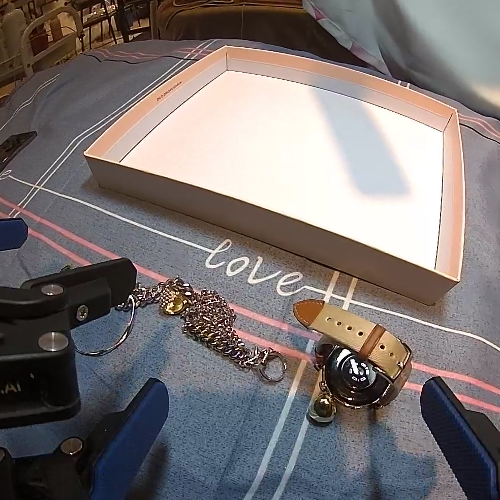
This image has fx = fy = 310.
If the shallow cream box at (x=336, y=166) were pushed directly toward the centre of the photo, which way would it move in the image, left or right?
Left

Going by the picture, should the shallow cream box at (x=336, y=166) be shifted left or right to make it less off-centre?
Left

